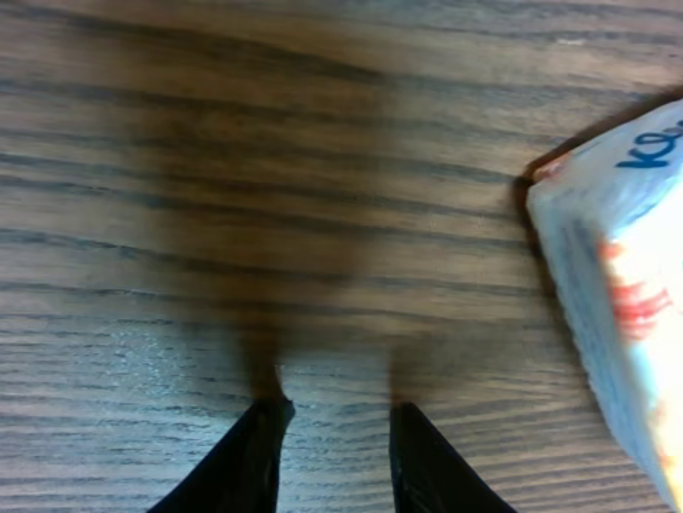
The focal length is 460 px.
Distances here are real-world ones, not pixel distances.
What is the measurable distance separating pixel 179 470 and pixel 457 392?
6.2cm

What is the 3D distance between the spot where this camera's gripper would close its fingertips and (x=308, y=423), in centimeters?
0.7

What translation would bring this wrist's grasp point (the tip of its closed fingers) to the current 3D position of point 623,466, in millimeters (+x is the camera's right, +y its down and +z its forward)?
(74, 19, 23)

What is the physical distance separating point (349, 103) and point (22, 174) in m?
0.053

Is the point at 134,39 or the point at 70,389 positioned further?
the point at 70,389

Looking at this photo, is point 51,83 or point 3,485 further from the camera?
point 3,485

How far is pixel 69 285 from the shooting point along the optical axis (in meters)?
0.079

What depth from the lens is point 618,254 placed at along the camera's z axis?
0.063 m

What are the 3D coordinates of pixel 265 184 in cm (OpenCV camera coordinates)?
(-1.3, -1.2, 7.7)

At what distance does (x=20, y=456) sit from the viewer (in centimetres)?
9.1

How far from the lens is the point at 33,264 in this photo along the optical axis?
0.076 meters

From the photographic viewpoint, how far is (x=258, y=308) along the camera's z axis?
86 millimetres

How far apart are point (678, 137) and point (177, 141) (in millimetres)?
76

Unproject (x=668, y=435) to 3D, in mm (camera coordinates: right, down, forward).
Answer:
(51, 28, 73)

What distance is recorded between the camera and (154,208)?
0.076 m

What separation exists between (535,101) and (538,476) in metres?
0.090

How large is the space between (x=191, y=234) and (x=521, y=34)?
63 millimetres

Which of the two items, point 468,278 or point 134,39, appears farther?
point 468,278

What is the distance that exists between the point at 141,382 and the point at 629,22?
0.107 meters

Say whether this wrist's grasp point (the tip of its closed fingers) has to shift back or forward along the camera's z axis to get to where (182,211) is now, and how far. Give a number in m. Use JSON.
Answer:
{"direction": "back", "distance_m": 0.018}

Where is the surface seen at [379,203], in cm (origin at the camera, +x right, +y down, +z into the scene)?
(0.7, -0.9, 8.1)

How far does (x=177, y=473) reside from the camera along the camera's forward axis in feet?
0.322

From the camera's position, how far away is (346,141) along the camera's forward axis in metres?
0.077

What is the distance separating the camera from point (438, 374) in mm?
98

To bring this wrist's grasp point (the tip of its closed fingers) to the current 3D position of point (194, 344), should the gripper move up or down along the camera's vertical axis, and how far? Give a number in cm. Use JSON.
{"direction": "up", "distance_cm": 1.8}
